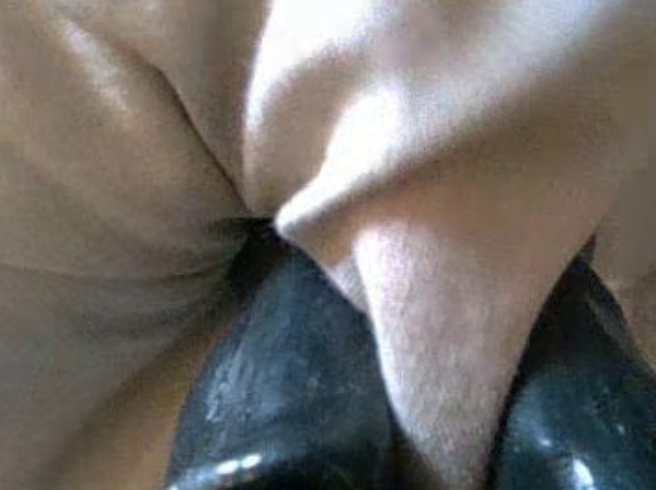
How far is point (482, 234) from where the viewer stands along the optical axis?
0.183 ft

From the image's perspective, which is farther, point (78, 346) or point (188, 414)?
point (78, 346)

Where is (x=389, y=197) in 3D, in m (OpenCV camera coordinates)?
(0.005, -0.004, 0.056)

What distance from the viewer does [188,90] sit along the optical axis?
65mm

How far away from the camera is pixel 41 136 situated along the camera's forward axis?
0.067 metres

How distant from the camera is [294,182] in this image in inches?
2.46

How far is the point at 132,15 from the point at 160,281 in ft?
0.088

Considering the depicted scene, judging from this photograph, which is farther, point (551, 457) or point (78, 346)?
point (78, 346)

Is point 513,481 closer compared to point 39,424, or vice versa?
point 513,481

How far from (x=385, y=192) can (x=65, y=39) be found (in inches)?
1.22

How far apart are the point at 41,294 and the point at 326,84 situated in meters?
0.036

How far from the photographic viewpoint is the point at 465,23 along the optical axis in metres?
0.057

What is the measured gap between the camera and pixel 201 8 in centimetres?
6.3

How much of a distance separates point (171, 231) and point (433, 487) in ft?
0.112

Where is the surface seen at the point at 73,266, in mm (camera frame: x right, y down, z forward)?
(-24, 2, 73)

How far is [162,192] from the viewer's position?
0.069 m

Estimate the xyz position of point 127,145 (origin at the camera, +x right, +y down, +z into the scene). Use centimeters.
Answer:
(-1.7, -0.9, 6.7)

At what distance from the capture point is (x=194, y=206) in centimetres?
7.0

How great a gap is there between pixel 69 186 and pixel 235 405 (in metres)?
0.027

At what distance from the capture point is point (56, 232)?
70 mm
